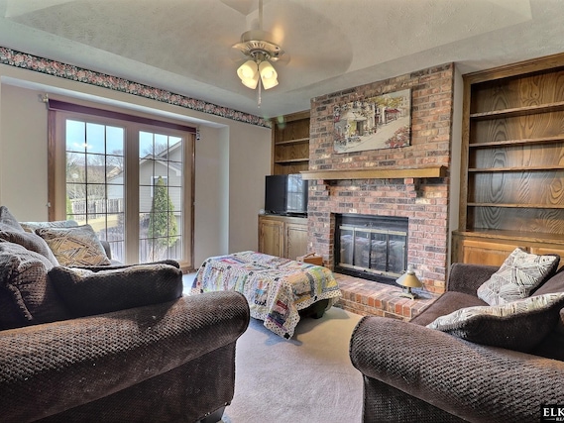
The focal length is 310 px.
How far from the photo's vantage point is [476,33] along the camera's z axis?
2.43 metres

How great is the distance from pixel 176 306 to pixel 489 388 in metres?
1.10

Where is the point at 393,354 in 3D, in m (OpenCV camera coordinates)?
(0.37, 0.47, 1.02)

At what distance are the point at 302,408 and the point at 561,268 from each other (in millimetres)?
1684

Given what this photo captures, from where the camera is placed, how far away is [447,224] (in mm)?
3093

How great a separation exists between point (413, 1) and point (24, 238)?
2.99 m

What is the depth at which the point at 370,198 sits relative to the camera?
3661 millimetres

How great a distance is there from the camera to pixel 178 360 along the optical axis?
1227mm

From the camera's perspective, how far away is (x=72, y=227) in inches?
113

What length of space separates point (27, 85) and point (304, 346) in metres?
3.57

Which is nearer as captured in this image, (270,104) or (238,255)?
(238,255)

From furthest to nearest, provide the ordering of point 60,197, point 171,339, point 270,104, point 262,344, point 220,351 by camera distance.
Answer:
point 270,104 → point 60,197 → point 262,344 → point 220,351 → point 171,339

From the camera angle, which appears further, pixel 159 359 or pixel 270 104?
pixel 270 104

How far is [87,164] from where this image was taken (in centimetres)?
368

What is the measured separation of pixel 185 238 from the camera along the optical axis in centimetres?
466

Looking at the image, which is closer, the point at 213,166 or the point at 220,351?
the point at 220,351

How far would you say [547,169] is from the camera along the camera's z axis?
3.04m

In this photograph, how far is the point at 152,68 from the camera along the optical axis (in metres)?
3.27

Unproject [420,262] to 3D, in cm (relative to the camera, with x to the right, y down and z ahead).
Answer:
(148, 54, 325)

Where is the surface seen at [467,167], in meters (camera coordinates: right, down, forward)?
(2.02, -0.47, 3.30)

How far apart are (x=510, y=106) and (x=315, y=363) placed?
329 cm

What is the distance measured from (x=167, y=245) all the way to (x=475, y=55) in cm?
426

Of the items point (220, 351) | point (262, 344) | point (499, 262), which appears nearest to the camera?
point (220, 351)
